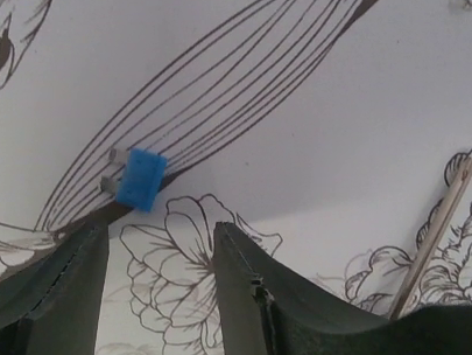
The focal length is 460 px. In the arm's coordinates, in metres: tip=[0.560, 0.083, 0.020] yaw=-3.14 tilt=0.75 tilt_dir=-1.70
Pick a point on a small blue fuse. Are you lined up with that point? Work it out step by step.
Small blue fuse: pixel (136, 190)
Spot straight below the gripper: (148, 226)
Gap right in the picture: about -0.004 m
Gap up in the picture: about 0.013 m
Picture right, in the arm's axes = (cos(yaw), sin(yaw)) = (cos(-3.14), sin(-3.14)) = (-1.000, -0.002)
Picture up, in the arm's axes = (-sin(yaw), cos(yaw)) = (0.002, -1.000)
Move = gap right * picture right + gap up * picture up = -0.004 * (-1.000, -0.002) + 0.013 * (0.002, -1.000) = (0.004, -0.013) m
New position = tip + move = (0.560, 0.083) + (0.004, -0.013) = (0.564, 0.070) m
Distance to move = sqrt(0.004^2 + (-0.013)^2) = 0.014 m
Lined up (within 0.02 m)? 0.014 < 0.02, so yes
